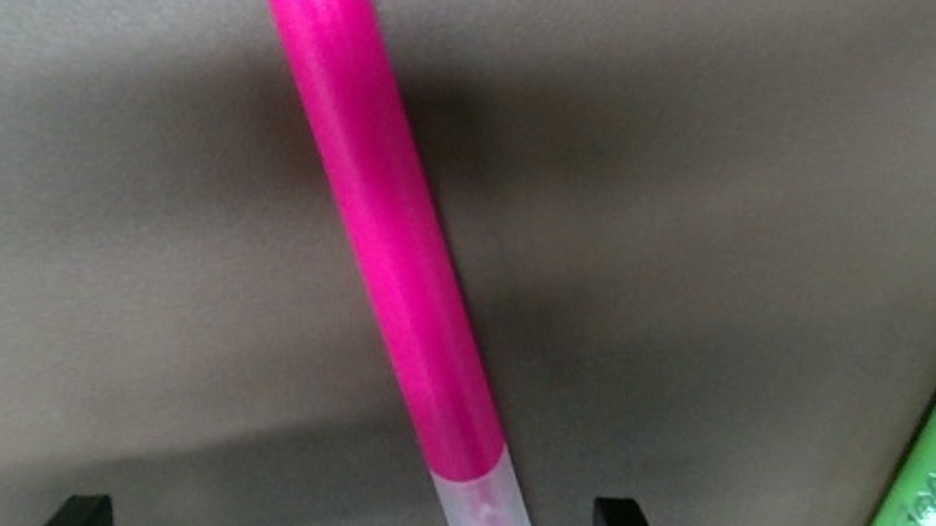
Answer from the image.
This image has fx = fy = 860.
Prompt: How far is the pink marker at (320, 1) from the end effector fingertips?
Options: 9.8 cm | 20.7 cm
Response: 9.8 cm

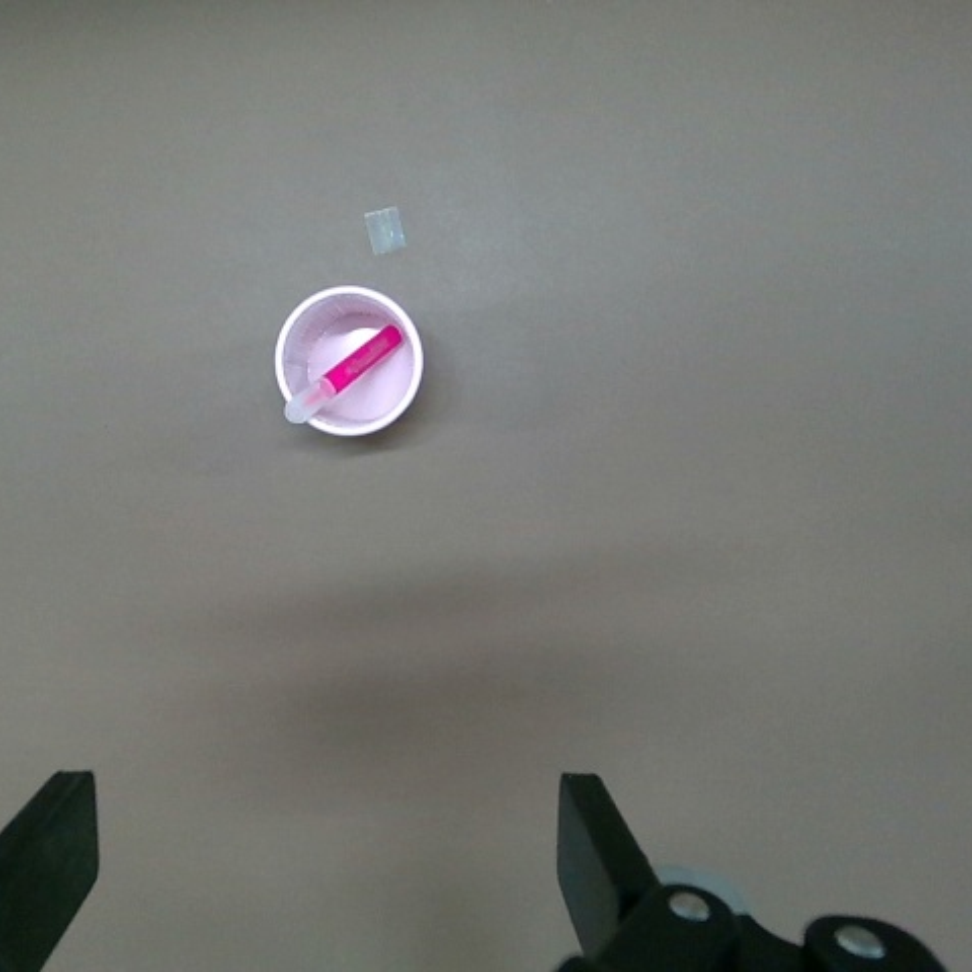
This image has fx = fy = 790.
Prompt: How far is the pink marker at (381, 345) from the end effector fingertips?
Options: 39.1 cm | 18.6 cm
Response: 39.1 cm

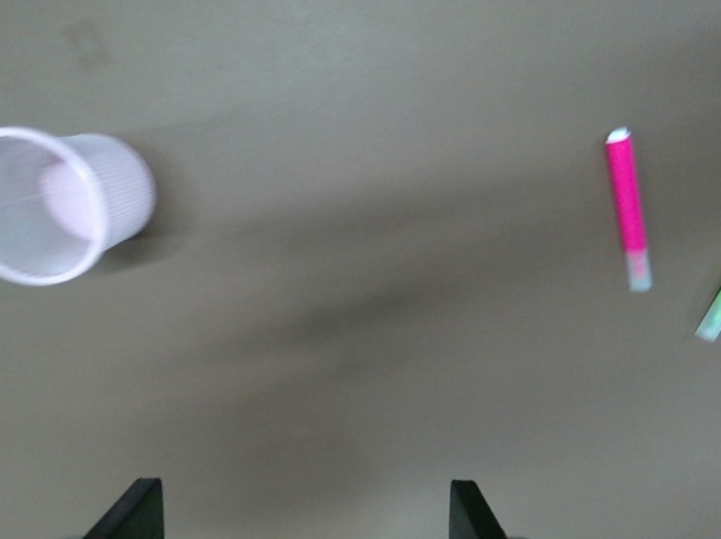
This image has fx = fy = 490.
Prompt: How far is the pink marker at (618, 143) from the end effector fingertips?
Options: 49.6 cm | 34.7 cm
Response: 34.7 cm

